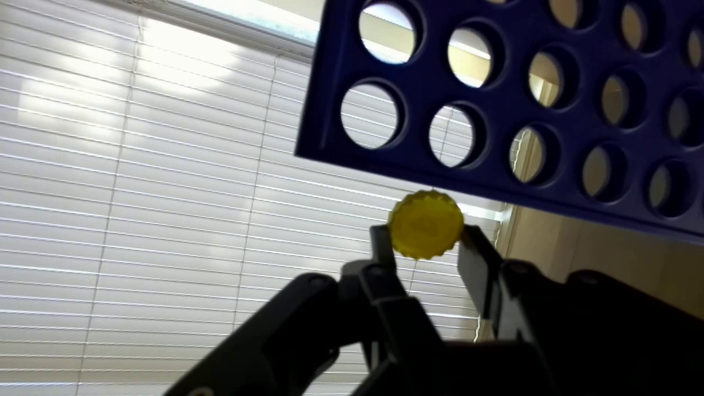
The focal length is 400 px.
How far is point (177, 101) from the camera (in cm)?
61.0
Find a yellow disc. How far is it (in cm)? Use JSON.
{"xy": [426, 220], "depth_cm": 16.0}
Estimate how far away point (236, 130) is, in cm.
64.3
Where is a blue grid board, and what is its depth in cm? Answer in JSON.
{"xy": [519, 28], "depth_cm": 15.8}
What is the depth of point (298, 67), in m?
0.662
